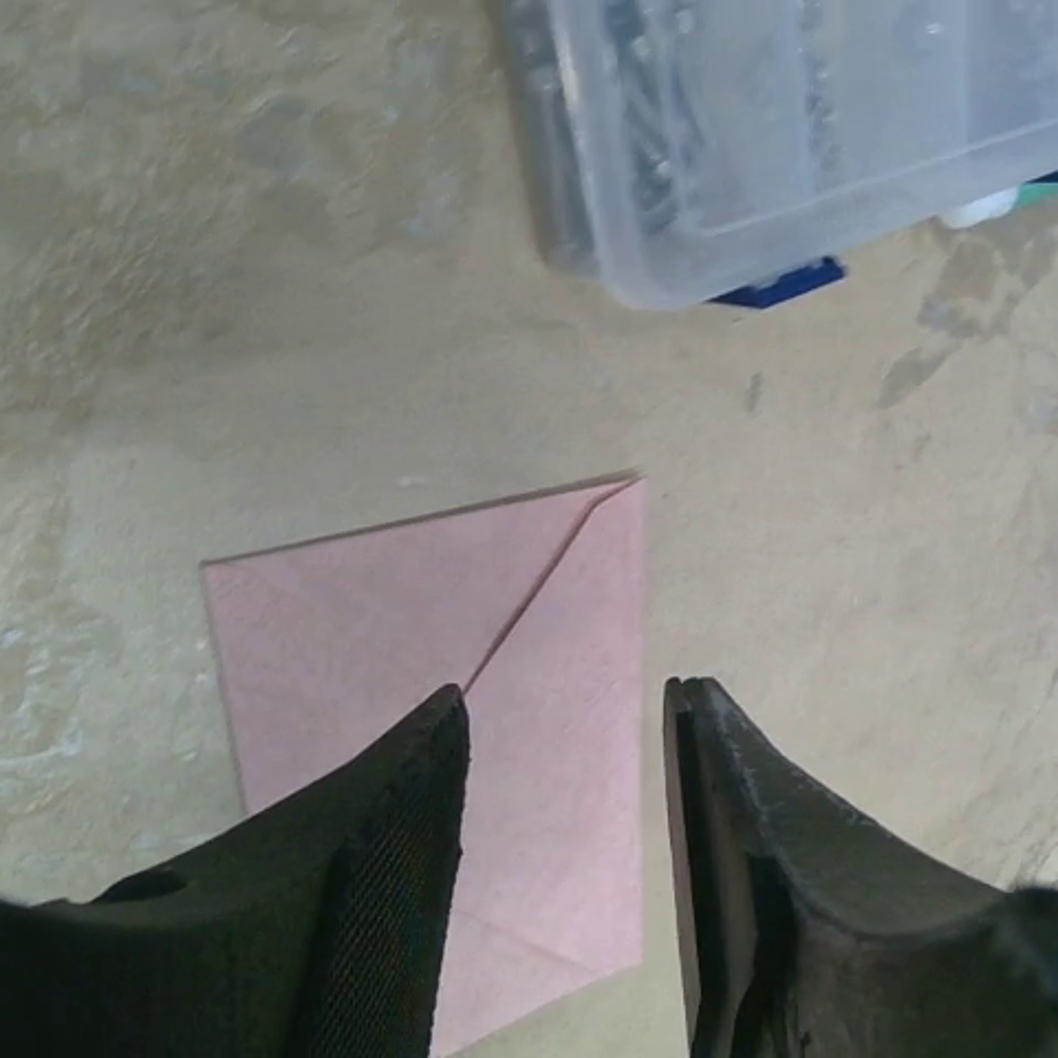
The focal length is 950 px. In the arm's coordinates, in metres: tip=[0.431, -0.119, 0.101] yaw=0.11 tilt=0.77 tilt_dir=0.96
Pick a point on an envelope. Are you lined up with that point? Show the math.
Envelope: at (483, 596)
Going straight down, the gripper lands at: (388, 550)
Gap right in the picture ≈ 0.024 m
Gap up in the picture ≈ -0.016 m
Picture right, in the arm's axes = (cos(yaw), sin(yaw)) = (cos(0.11), sin(0.11)) = (0.994, 0.110)
Picture up, in the arm's axes = (-sin(yaw), cos(yaw)) = (-0.110, 0.994)
Move = gap right * picture right + gap up * picture up = 0.024 * (0.994, 0.110) + (-0.016) * (-0.110, 0.994) = (0.026, -0.013) m
Goal = tip + move = (0.431, -0.119) + (0.026, -0.013) = (0.457, -0.132) m
Distance to move = sqrt(0.026^2 + (-0.013)^2) = 0.029 m
Lined up (within 0.02 m)? 0.029 >= 0.02, so no
